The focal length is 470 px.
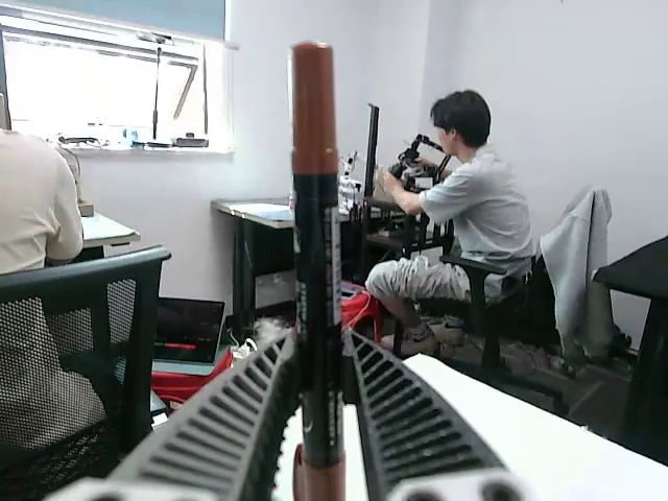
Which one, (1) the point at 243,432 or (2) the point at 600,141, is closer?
(1) the point at 243,432

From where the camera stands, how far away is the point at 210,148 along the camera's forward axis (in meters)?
2.458

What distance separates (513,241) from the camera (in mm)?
1905

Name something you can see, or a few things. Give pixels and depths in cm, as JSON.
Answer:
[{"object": "marker", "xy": [315, 252], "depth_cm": 11.3}]

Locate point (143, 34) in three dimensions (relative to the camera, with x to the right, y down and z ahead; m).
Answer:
(-0.899, -1.007, 2.213)

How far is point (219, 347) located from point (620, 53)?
224.3 cm

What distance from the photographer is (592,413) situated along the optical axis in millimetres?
2009

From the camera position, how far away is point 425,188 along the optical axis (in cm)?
212.5

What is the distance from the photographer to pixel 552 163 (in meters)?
2.505

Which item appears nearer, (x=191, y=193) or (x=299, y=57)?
(x=299, y=57)

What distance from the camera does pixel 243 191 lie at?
259.7 cm

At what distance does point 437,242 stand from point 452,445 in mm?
2210

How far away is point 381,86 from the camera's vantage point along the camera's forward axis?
10.285 feet

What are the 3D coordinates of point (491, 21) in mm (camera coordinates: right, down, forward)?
(885, -1302, 2692)

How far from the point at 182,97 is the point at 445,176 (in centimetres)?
137.2

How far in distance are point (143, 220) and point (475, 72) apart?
6.689 feet

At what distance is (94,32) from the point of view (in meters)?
2.100

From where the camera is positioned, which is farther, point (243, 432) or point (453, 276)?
point (453, 276)
